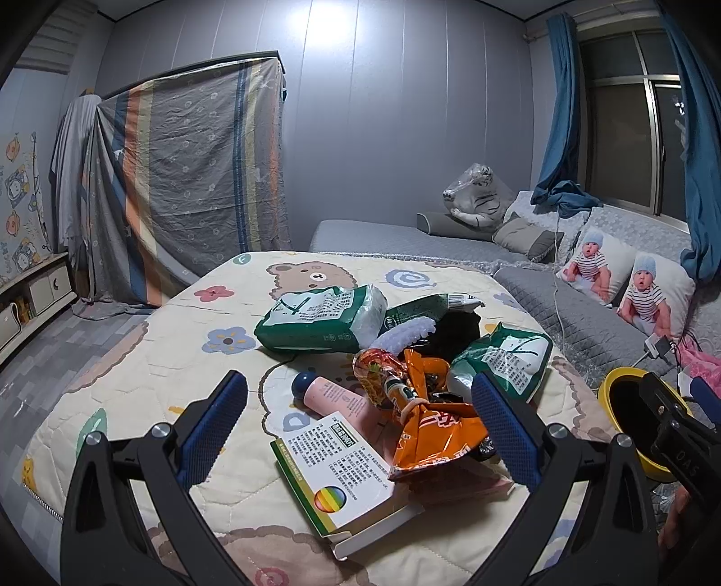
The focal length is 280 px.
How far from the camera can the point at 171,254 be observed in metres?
1.492

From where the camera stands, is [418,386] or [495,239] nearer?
[418,386]

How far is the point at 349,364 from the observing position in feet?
1.100

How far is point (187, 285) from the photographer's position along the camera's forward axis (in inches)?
61.25

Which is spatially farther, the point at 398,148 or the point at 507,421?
the point at 398,148

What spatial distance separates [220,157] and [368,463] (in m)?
1.717

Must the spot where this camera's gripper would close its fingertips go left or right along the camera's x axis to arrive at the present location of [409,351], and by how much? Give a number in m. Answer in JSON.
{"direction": "right", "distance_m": 0.040}

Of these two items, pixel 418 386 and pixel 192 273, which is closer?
pixel 418 386

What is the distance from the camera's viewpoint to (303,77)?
1.634 m

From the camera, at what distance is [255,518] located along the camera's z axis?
5.50 inches

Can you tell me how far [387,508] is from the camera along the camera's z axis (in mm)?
133

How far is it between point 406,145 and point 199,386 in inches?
85.94

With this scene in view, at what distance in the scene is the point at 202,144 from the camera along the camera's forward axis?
1.295m

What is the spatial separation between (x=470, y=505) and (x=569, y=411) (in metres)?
0.181

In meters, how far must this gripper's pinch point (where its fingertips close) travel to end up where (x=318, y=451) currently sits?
0.102

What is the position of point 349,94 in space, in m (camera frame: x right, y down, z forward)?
(-0.082, -1.530, 1.740)

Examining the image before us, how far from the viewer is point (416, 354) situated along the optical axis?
0.717ft

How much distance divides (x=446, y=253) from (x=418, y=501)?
1443mm

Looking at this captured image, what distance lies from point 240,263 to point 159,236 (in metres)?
1.291

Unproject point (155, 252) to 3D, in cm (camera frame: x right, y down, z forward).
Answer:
(-134.8, -26.7, 144.1)

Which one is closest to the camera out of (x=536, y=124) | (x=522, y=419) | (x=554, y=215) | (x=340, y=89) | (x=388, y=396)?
(x=522, y=419)

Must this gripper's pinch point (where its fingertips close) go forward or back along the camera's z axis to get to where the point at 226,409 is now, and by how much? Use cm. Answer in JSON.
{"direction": "back", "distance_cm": 4.4}

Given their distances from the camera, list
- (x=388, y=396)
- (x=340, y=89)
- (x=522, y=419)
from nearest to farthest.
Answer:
1. (x=522, y=419)
2. (x=388, y=396)
3. (x=340, y=89)

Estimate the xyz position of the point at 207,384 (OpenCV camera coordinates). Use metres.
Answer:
(-0.176, 0.105, 0.272)

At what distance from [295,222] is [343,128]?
33.12 inches

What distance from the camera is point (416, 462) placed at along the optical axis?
0.136 metres

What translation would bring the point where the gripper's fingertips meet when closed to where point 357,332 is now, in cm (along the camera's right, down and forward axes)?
(-0.3, 0.6, 15.0)
